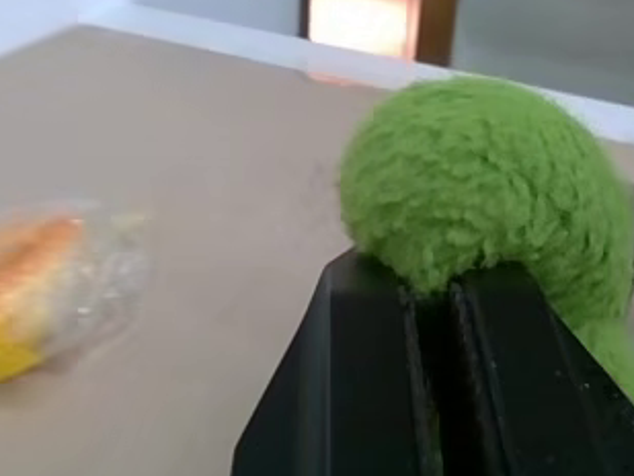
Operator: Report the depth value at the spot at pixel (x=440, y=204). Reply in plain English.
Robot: The distance from the camera to the spot at pixel (x=440, y=204) is 83 millimeters.
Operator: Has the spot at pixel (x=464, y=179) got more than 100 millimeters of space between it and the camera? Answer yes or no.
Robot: No.
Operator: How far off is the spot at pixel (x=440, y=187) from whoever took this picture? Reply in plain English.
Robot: The depth of the spot at pixel (x=440, y=187) is 83 millimeters.
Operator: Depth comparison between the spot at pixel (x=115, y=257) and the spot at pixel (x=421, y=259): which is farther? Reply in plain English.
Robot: Given the spot at pixel (x=115, y=257) and the spot at pixel (x=421, y=259), the farther one from the lens is the spot at pixel (x=115, y=257).
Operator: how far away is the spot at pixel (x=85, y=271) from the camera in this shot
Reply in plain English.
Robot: The spot at pixel (x=85, y=271) appears at a camera distance of 399 millimeters.
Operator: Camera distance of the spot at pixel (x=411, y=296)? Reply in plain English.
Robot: Measured from the camera, the spot at pixel (x=411, y=296) is 80 millimeters away.
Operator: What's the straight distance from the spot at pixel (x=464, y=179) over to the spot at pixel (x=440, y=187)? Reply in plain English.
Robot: The 3D distance between the spot at pixel (x=464, y=179) and the spot at pixel (x=440, y=187) comes to 3 millimeters.
